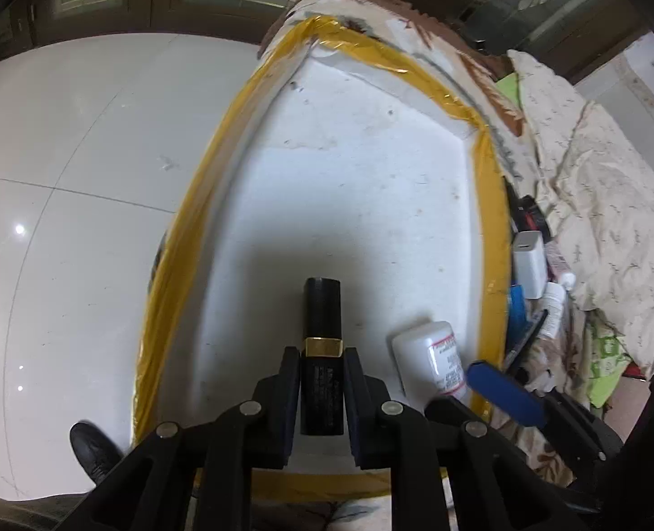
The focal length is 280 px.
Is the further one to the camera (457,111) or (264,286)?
(457,111)

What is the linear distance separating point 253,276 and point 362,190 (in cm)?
9.0

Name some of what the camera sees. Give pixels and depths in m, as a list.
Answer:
- black tube [322,338]: 0.111 m

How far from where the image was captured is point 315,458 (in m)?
0.122

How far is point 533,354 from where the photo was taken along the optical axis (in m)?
0.204

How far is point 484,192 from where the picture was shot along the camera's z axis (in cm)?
19.9

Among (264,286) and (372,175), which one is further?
(372,175)

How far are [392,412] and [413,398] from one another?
79mm

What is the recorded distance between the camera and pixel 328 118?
7.23 inches

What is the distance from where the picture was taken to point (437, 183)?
0.209 metres

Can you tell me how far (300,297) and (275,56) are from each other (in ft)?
0.468

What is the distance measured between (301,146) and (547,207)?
0.336m

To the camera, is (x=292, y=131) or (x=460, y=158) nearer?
(x=292, y=131)

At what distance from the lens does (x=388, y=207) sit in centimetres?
18.1

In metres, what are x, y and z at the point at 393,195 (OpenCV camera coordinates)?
(0.046, -0.049, 0.186)

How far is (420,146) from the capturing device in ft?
0.700

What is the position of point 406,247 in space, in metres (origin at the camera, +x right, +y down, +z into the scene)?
(0.052, -0.012, 0.178)

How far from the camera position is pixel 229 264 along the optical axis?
135 millimetres
